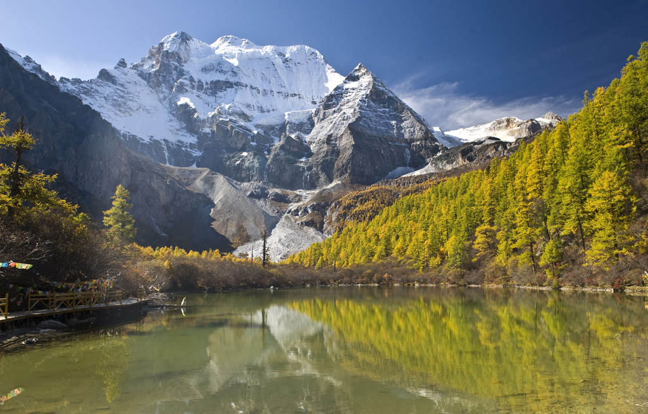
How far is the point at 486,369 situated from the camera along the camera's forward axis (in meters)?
11.1

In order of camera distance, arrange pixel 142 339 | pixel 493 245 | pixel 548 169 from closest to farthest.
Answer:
pixel 142 339 < pixel 548 169 < pixel 493 245

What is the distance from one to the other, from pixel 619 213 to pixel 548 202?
1087 cm

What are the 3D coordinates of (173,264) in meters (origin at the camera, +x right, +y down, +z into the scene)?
(-22.57, 8.60, 56.53)

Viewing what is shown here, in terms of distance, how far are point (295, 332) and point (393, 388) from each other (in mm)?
11978

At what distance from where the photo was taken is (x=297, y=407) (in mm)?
8664

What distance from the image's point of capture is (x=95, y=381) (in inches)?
432

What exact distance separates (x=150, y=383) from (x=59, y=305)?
48.9 ft

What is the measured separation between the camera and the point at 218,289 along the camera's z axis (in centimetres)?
6347

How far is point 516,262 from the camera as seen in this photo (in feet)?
155

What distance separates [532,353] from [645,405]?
533cm

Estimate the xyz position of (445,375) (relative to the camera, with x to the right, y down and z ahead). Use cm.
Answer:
(347, 483, 1079)

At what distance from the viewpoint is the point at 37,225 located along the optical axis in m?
22.4

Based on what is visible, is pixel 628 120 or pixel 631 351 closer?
pixel 631 351

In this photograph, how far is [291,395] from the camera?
9.55m

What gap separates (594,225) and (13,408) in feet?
127

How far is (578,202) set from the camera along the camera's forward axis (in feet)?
117

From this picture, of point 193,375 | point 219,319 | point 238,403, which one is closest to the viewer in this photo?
point 238,403

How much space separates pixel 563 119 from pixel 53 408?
6181cm

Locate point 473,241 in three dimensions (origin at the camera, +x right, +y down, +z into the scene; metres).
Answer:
(24.04, 5.54, 60.47)

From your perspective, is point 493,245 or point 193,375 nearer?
point 193,375

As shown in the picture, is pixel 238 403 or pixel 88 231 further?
pixel 88 231

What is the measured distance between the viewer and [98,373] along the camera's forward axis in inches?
469
